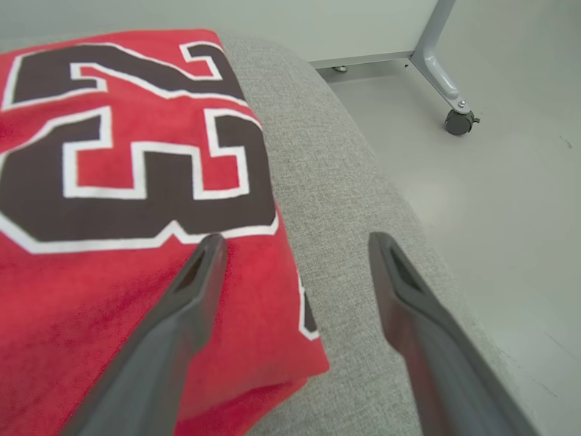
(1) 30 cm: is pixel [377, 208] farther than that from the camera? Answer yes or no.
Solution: no
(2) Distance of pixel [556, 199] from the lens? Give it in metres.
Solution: approximately 0.739 m
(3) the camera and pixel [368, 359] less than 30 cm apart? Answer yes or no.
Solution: yes
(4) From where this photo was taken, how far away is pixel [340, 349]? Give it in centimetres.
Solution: approximately 14.5 cm
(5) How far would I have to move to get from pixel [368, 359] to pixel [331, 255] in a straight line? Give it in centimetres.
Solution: approximately 4.7 cm
